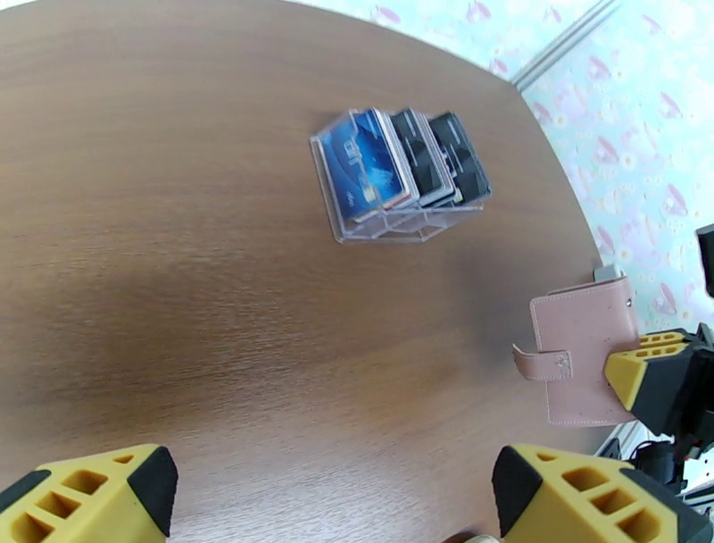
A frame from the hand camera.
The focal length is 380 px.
<question>Turning the image 90 degrees clockwise, in which half would the black VIP credit card near (x=472, y=183) land, top or bottom? Format: JSON</question>
<answer>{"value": "bottom"}</answer>
<question>Which side of the pink card holder near (x=584, y=323) do I nudge, left or right, so it ends up farther from the middle of the image? Format: JSON</question>
<answer>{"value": "left"}</answer>
<question>From the camera's view, if a tape measure were pulled out from the gripper to reach the black VIP credit card near (x=472, y=183), which way would it extend, left or right? Format: JSON</question>
<answer>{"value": "right"}</answer>
